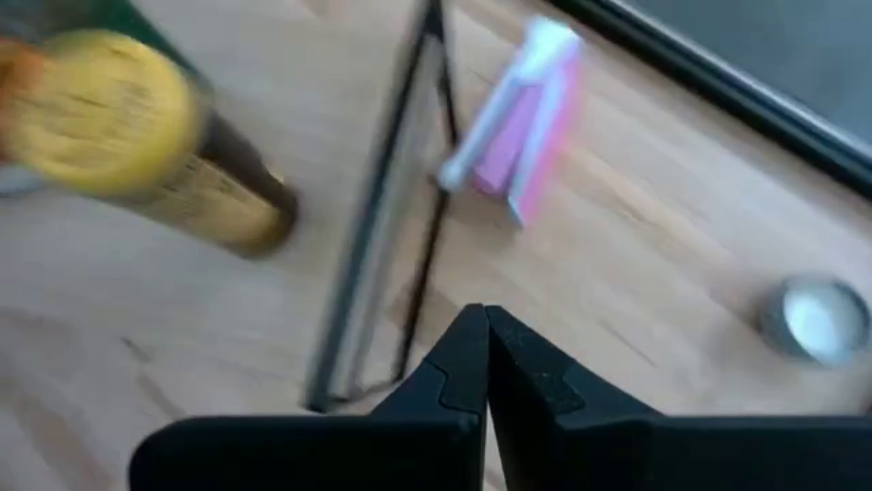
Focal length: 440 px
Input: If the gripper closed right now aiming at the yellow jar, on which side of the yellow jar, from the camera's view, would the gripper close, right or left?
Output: right
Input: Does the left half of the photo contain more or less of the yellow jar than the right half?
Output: more
